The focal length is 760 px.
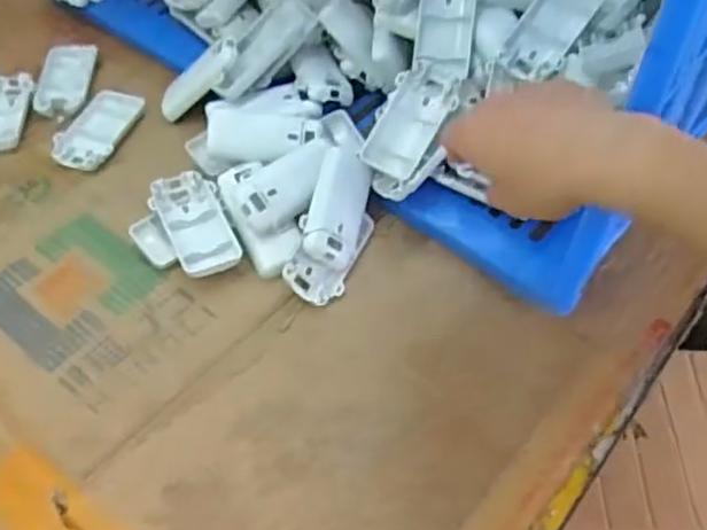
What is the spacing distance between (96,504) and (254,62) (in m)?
0.37

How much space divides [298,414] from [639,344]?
0.818 ft

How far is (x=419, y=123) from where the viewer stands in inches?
23.32

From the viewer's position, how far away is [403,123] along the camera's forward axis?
0.59 m

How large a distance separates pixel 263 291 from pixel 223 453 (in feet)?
0.43

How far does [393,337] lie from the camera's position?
548 millimetres

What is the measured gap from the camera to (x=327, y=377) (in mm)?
528

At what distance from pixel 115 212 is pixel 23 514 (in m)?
0.25

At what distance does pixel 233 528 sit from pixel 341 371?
130 mm

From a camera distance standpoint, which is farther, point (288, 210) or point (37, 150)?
point (37, 150)

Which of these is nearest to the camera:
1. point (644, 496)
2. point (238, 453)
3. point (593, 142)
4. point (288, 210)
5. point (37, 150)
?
point (593, 142)

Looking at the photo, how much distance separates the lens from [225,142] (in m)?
0.61

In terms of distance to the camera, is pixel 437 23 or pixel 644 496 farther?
pixel 644 496

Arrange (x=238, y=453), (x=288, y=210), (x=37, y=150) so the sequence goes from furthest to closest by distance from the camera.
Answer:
(x=37, y=150) > (x=288, y=210) > (x=238, y=453)

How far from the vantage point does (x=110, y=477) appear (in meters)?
0.48

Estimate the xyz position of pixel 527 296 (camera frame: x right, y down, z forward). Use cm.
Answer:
(12.7, 2.3, 55.8)

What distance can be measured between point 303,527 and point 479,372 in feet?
0.53

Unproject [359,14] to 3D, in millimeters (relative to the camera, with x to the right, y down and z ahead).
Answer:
(5, -206, 638)

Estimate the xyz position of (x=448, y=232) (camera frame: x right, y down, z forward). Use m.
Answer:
(0.073, -0.025, 0.590)

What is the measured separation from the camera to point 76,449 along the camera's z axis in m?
0.49

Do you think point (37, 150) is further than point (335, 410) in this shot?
Yes

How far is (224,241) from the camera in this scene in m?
0.57

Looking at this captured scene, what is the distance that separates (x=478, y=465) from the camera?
490 millimetres
